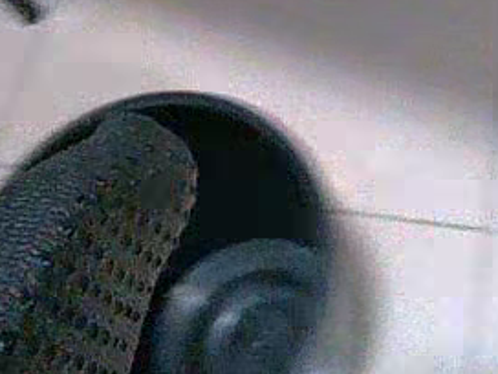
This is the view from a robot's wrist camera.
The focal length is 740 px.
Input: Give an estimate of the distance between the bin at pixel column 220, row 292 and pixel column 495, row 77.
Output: Straight line: 33.6cm.
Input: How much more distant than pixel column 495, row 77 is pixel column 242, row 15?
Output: Estimated 11.5cm.
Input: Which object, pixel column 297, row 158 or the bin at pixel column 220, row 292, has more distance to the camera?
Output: The bin at pixel column 220, row 292, I'd say.
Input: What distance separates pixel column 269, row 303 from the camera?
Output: Roughly 69.7cm from the viewpoint.
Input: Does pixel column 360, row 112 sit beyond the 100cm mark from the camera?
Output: No.
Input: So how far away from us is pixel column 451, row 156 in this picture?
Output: The camera is 70.2cm from pixel column 451, row 156.
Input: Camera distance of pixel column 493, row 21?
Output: It's 73.5cm away.
